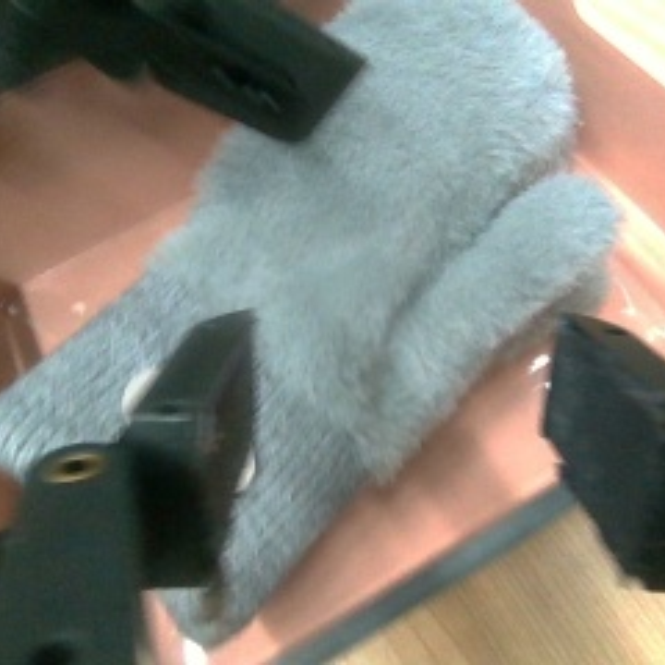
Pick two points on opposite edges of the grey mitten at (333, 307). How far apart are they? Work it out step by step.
Real size ≈ 9.7 cm
Endpoints: (199, 184), (448, 413)
Size in the image = √((448 - 199)² + (413 - 184)²) = 338 px
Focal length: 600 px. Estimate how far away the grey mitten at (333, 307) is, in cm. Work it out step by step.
Depth = focal length × real size / size in the image = 600 × 9.7 / 338 = 17.2 cm
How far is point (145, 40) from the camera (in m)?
0.104
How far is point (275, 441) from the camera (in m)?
0.154
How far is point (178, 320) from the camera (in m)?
0.164
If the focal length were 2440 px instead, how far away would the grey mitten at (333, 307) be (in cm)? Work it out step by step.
Depth = focal length × real size / size in the image = 2440 × 9.7 / 338 = 70.0 cm
